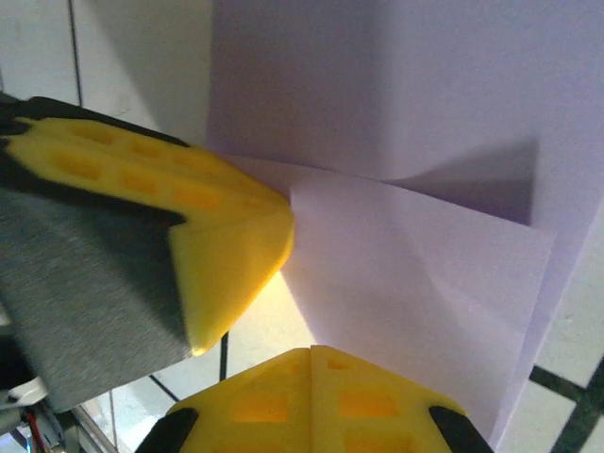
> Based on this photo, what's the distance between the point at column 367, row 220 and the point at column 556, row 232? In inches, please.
approximately 1.5 in
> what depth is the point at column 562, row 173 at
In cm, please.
approximately 6.4 cm
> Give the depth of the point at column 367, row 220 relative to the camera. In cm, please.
approximately 9.0 cm
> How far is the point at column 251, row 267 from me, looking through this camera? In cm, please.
approximately 9.0 cm
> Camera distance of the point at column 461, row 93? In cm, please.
approximately 7.1 cm
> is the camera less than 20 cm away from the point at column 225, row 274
yes
